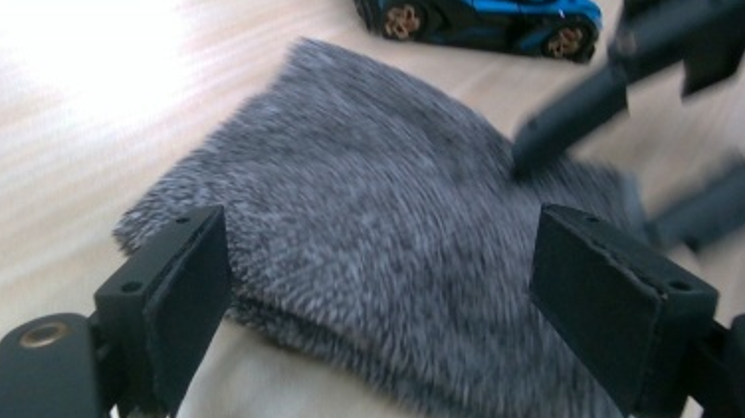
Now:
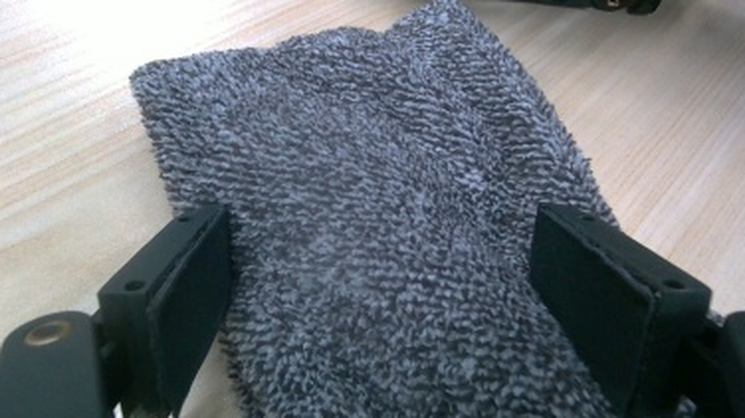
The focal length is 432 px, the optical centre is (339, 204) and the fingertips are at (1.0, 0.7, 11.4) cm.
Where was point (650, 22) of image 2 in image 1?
[588, 68]
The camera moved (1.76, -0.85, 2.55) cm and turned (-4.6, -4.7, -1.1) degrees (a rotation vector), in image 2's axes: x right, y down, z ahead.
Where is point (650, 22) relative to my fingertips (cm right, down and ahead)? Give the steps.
Same point in image 1: (588, 68)
Lens distortion: small
Corrected for the turn = (588, 68) rotated by (4.6, 4.7, 1.1) degrees = (649, 26)
Shift in y = 26 - 22 = 4 px, too small to triangulate
Estimated depth ~ 19.2 cm
Right of the camera ~ 14.0 cm
Down from the camera ~ -8.2 cm
Offset = (right, down, depth) - fingertips = (14.0, -8.2, 19.2) - (1.0, 0.7, 11.4) = (13.0, -8.9, 7.8) cm
Would closing now pinch that exact spot? no
